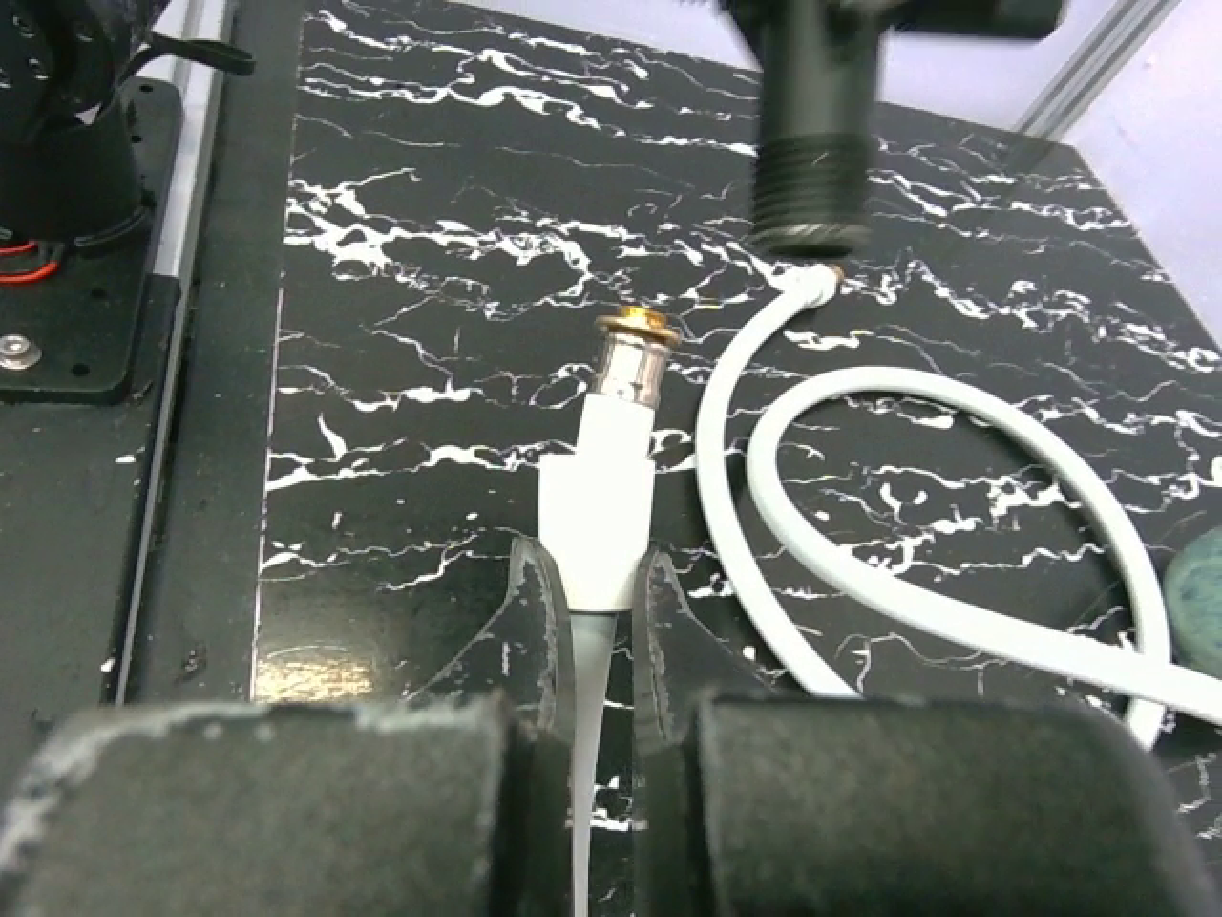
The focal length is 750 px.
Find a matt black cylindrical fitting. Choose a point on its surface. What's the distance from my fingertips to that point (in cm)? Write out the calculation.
Where the fingertips would meet: pixel (609, 564), depth ~ 14.9 cm
Matt black cylindrical fitting: pixel (816, 52), depth ~ 11.5 cm
Ahead = object depth - fingertip depth = 11.5 - 14.9 = -3.4 cm
Right of the fingertips ~ 3.2 cm
Down from the fingertips ~ -8.4 cm
Distance = sqrt(ahead**2 + right**2 + down**2) = sqrt((-3.4)**2 + 3.2**2 + (-8.4)**2) = 9.6 cm
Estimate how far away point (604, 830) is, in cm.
26.8
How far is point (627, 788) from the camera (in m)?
0.278
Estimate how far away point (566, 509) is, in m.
0.138
